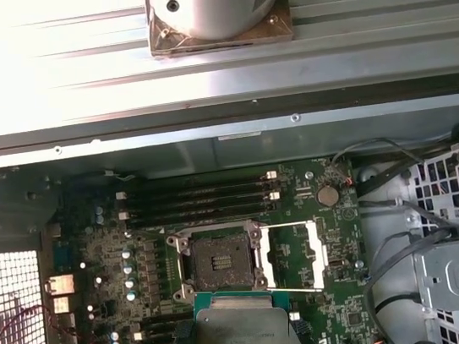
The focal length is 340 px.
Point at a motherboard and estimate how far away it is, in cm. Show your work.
Position in the image: (142, 244)
Endpoints: (51, 287), (364, 259)
Size in pixels = √((364 - 51)² + (287 - 259)²) = 314 px
Actual size ≈ 29.9 cm
Depth = focal length · actual size / size in pixels = 340 · 29.9 / 314 = 32.4 cm
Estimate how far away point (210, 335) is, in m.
0.156
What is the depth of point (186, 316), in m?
0.327
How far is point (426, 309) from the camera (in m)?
0.335
